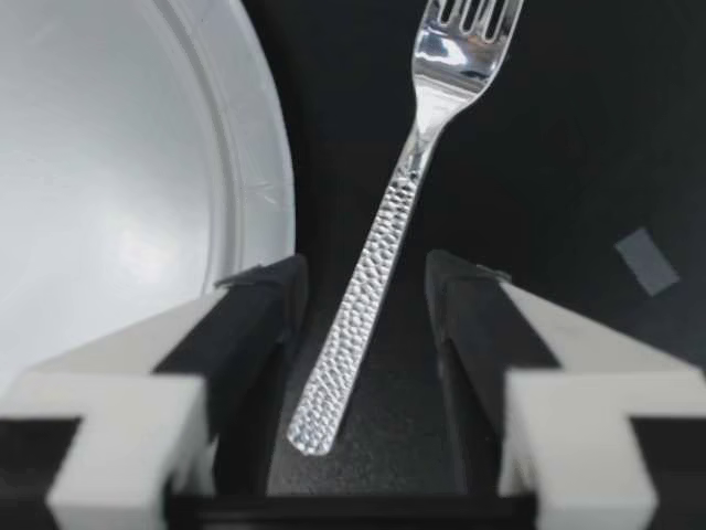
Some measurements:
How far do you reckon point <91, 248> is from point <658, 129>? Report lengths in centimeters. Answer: Estimated: 18.5 centimeters.
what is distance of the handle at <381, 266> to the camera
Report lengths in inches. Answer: Estimated at 8.8 inches.
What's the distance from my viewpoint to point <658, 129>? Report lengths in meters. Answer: Estimated at 0.196 meters.
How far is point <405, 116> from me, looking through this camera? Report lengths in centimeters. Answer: About 21.3 centimeters.
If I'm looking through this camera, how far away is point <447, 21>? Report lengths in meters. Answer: 0.201 meters from the camera.
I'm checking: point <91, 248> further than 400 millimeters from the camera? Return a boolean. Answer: False
